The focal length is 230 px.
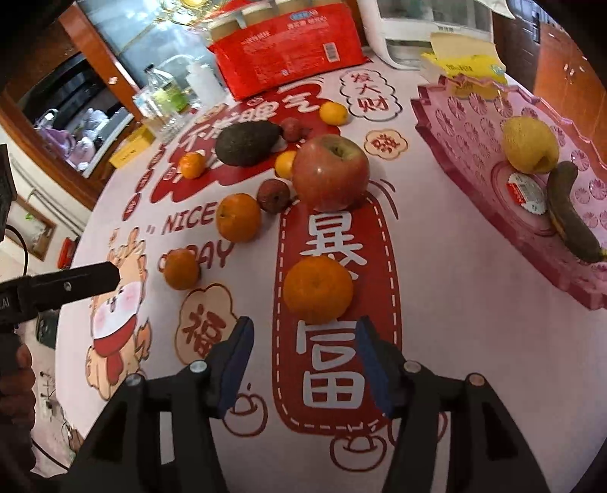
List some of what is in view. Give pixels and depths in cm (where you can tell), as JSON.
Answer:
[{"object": "white appliance", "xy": [417, 29]}, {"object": "pink fruit plate", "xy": [474, 125], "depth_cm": 16.7}, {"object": "yellow pear", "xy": [529, 143]}, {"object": "blackened banana", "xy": [569, 212]}, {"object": "water bottle", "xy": [163, 94]}, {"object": "red apple", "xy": [329, 172], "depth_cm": 15.9}]

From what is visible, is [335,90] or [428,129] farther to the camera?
[335,90]

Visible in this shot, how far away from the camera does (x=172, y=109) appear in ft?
1.370

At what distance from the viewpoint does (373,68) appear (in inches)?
12.64

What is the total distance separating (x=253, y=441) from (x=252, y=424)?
16 mm

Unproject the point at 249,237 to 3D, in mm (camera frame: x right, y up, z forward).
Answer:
(-49, 21, 203)

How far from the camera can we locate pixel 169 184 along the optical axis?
1.057ft

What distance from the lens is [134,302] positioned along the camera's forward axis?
0.236 meters

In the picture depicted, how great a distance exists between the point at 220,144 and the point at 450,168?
23.6 centimetres

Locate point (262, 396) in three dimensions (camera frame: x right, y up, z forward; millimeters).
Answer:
(-31, -102, 153)

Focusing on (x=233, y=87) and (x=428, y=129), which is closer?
(x=428, y=129)

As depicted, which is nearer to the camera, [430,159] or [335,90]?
[430,159]

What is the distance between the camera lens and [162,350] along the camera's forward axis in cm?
19.4

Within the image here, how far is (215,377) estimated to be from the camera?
0.237 feet

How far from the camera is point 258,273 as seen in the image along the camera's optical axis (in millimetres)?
198

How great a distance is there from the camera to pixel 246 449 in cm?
13.5

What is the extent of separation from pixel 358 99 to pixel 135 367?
46.3 centimetres

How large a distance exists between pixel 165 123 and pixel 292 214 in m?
0.477
